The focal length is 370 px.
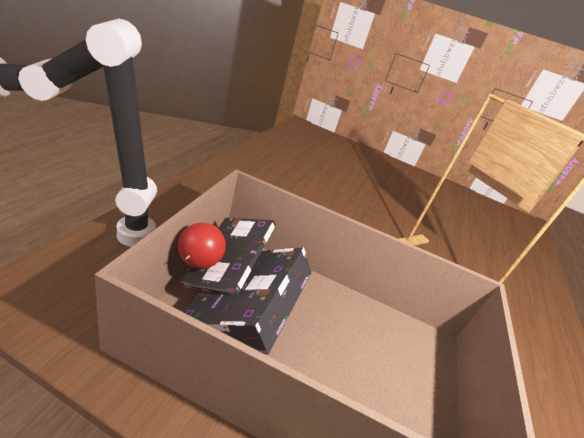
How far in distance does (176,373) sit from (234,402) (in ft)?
0.316

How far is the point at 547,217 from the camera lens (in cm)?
145.5

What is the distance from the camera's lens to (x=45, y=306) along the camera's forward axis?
0.620m

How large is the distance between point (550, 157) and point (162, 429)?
838mm

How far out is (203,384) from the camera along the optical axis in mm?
523

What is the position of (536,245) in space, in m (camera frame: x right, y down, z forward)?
(0.850, 0.091, 1.273)

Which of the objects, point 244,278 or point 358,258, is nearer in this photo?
point 244,278

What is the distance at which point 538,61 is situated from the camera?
4.110 ft

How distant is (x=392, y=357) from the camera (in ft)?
2.354

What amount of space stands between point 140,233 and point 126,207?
0.070 meters

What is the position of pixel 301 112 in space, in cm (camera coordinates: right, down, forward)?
(4.4, -49.1, 168.9)

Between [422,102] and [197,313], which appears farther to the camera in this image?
[422,102]

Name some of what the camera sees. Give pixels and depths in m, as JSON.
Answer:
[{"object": "box", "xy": [256, 299], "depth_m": 0.586}, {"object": "book", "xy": [234, 256], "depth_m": 0.671}]

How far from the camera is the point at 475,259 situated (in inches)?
43.08

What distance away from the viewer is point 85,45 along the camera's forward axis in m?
0.585

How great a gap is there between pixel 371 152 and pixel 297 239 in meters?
0.883

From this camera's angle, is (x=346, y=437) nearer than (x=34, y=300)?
Yes

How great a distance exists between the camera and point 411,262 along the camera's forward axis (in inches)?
29.83
